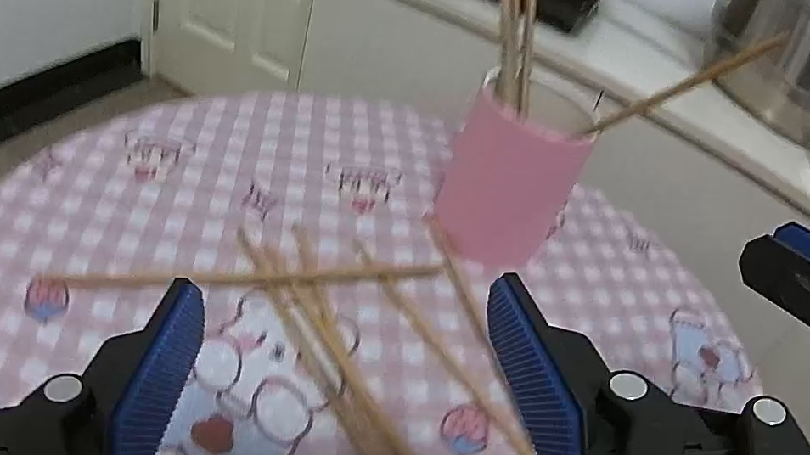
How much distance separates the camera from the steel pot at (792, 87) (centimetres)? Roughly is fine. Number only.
47
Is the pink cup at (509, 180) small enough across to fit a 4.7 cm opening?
no
